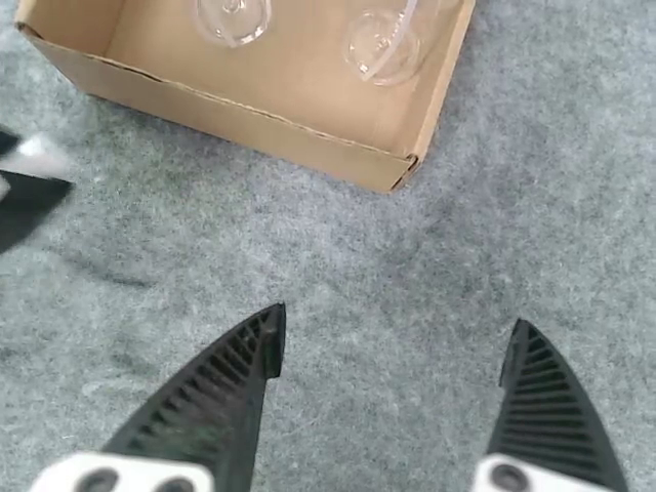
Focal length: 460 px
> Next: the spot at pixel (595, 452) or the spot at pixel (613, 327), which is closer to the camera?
The spot at pixel (595, 452).
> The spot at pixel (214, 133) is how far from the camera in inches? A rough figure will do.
Around 8 in.
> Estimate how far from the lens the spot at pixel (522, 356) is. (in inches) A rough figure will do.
Around 4 in.
